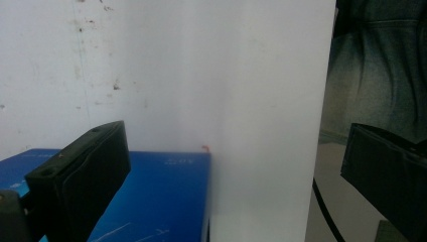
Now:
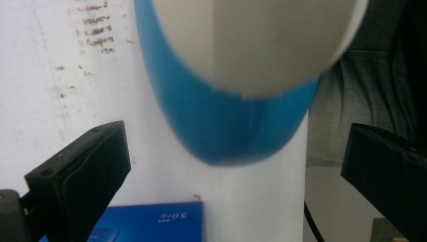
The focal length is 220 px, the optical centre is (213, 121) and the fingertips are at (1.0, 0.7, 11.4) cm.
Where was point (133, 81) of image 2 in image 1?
[152, 19]
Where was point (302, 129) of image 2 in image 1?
[318, 94]
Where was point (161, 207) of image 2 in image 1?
[168, 154]
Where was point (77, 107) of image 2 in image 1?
[94, 43]
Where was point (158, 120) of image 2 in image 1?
[174, 63]
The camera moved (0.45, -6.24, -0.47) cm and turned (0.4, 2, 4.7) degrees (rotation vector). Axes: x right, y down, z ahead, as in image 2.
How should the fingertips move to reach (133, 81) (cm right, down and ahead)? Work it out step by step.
Same point in image 1: (152, 19)
Lens distortion: small
Without the rotation = (152, 19) rotated by (-0.4, -2, -4.7) degrees = (136, 25)
Disparity in y = 25 - 81 = -56 px
Pixels from centre = 25 - 121 = -96 px
Depth = (focal length * move down - pixels from centre * move ahead) / disparity = (220 * (-6.24) - (-96) * (-0.47)) / (-56) = (-1372.8 - 45.12) / (-56) = -1417.92 / (-56) = 25.3 cm
Right of the camera = (x - centre x) * depth / focal length = (133 - 213) * 25.3 / 220 = -9.2 cm
Down from the camera = (y - centre y) * depth / focal length = (81 - 121) * 25.3 / 220 = -4.6 cm
Offset = (right, down, depth) - fingertips = (-9.2, -4.6, 25.3) - (1.0, 0.7, 11.4) = (-10.2, -5.3, 13.9) cm
Would the fingertips close on that exact spot? no
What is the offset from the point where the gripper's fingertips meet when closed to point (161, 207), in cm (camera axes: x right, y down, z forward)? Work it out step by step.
Same point in image 1: (168, 154)
Lens distortion: small
Without the rotation = (168, 154) rotated by (-0.4, -2, -4.7) degrees = (163, 160)
Disparity in y = 160 - 207 = -47 px
Pixels from centre = 160 - 121 = 39 px
Depth = (focal length * move down - pixels from centre * move ahead) / disparity = (220 * (-6.24) - 39 * (-0.47)) / (-47) = (-1372.8 - (-18.33)) / (-47) = -1354.47 / (-47) = 28.8 cm
Right of the camera = (x - centre x) * depth / focal length = (161 - 213) * 28.8 / 220 = -6.8 cm
Down from the camera = (y - centre y) * depth / focal length = (207 - 121) * 28.8 / 220 = 11.3 cm
Offset = (right, down, depth) - fingertips = (-6.8, 11.3, 28.8) - (1.0, 0.7, 11.4) = (-7.8, 10.6, 17.4) cm
Would the fingertips close on that exact spot? no
